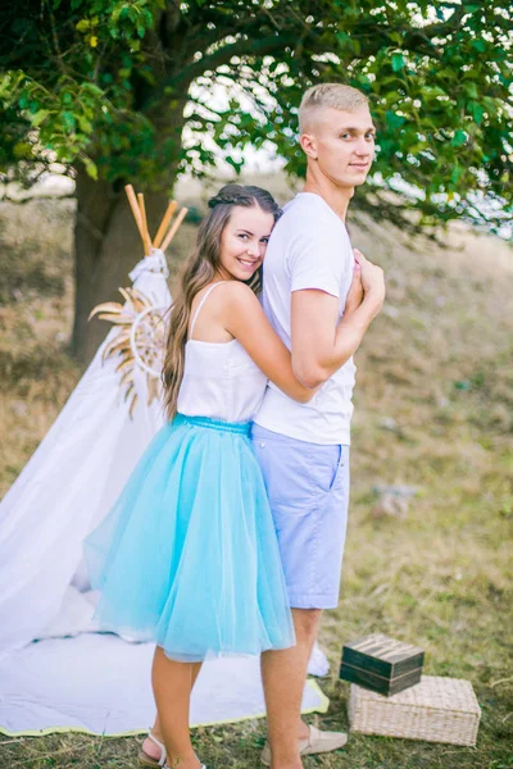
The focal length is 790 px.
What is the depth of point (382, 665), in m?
3.06
